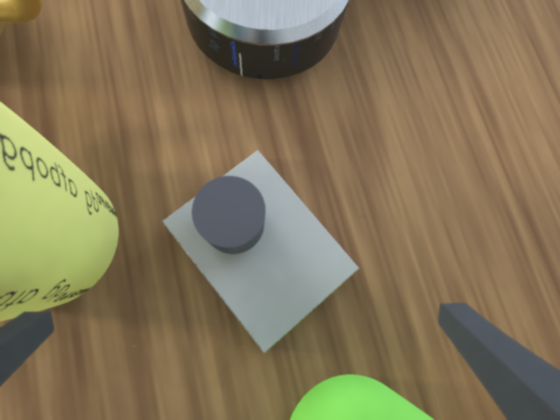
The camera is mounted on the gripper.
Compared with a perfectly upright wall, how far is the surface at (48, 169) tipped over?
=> 3°.
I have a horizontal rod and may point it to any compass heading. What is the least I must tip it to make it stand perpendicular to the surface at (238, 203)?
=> 90°.
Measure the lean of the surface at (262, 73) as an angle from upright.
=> 0°.
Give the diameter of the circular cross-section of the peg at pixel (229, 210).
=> 27 mm.
